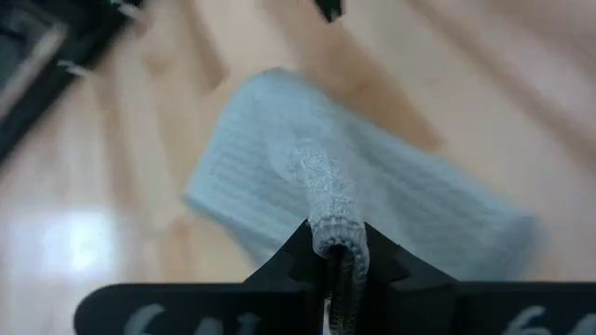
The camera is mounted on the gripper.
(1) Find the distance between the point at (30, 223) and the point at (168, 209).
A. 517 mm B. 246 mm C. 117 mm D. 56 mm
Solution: B. 246 mm
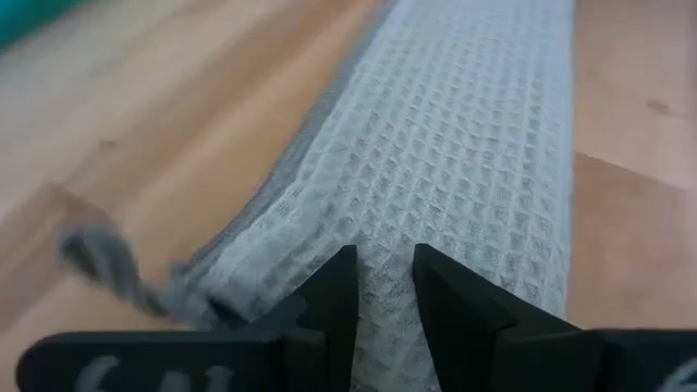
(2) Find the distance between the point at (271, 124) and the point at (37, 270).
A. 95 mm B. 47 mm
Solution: A. 95 mm
